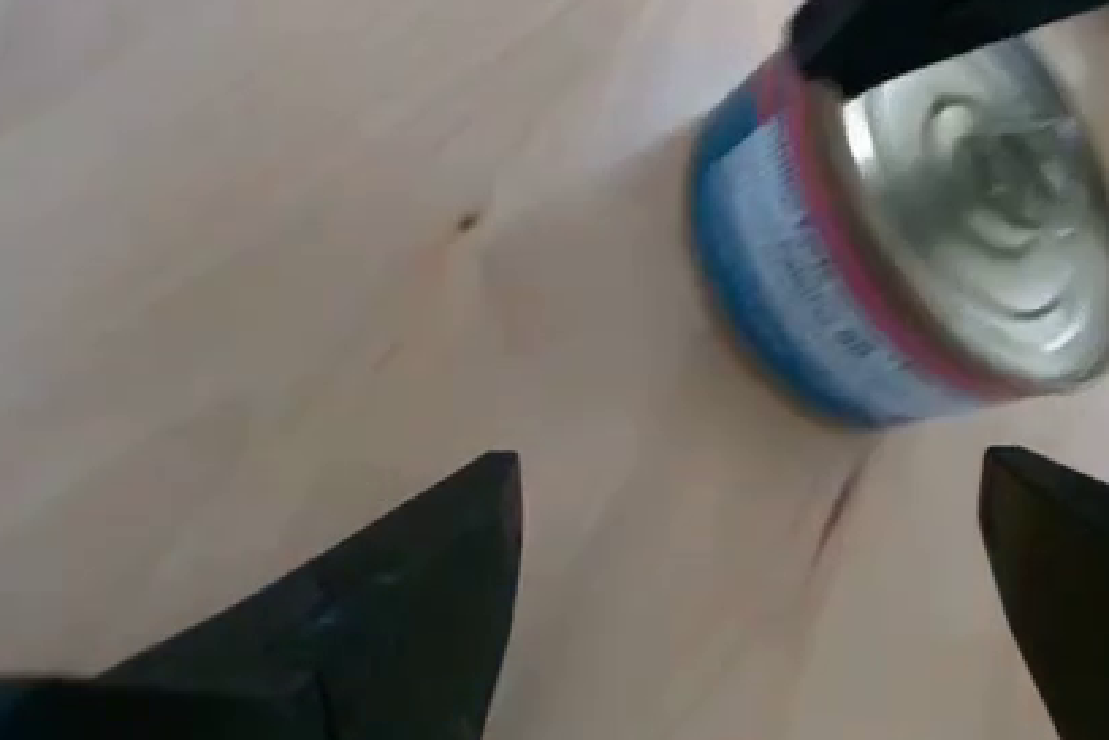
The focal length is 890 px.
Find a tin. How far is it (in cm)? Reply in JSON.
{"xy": [915, 258], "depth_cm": 13.8}
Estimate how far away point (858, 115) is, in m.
0.14
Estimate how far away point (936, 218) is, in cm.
14.3
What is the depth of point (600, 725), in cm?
12.7
